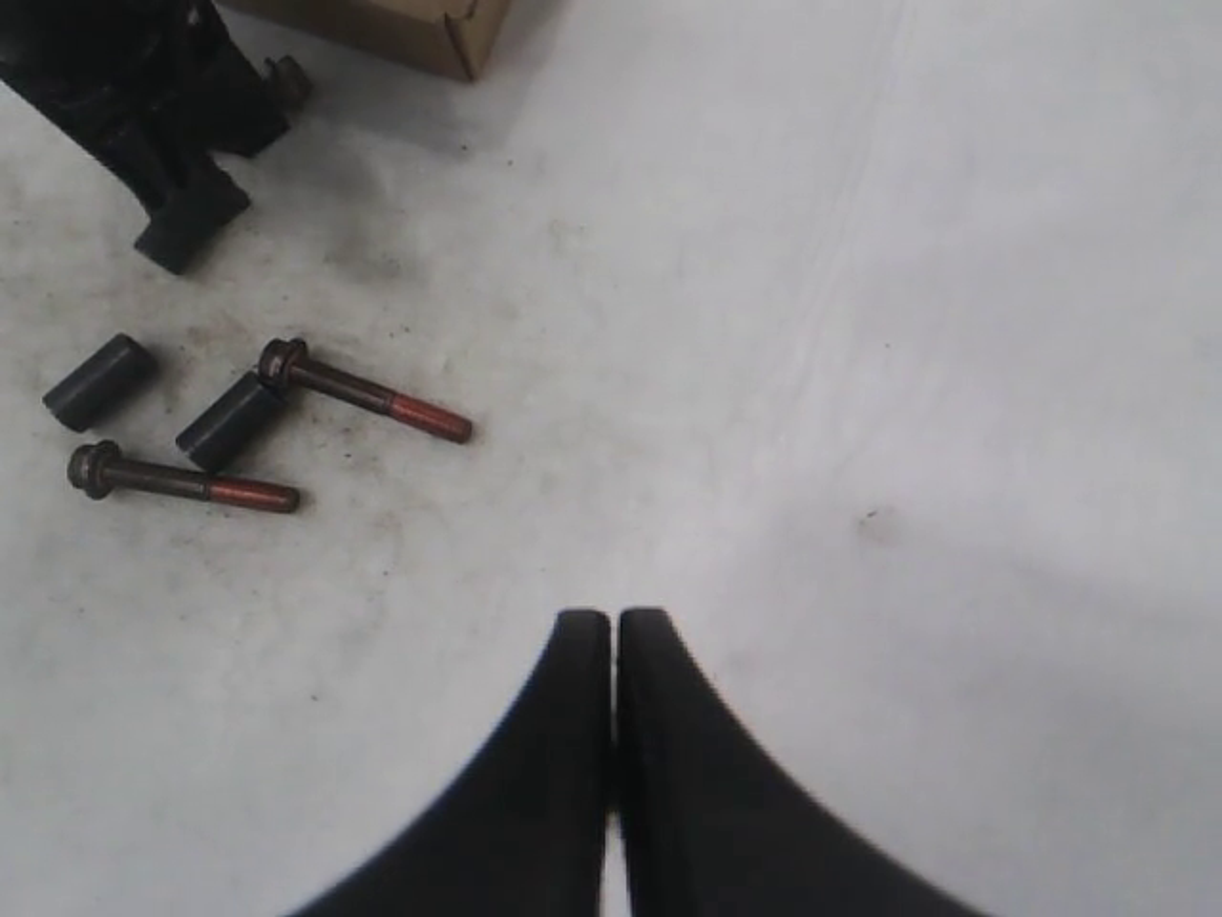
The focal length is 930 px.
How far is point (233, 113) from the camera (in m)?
0.32
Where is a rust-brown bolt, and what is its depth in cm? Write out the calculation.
Location: (287, 363)
Edges: (263, 356), (462, 416)
Span in the image = √((462 - 263)² + (416 - 356)²) = 208 px
Actual span ≈ 6.9 cm
Depth = focal length × actual span / span in the image = 930 × 6.9 / 208 = 30.9 cm
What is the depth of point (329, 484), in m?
0.32
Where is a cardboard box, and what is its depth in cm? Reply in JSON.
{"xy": [440, 37], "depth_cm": 32.1}
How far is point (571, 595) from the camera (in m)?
0.31
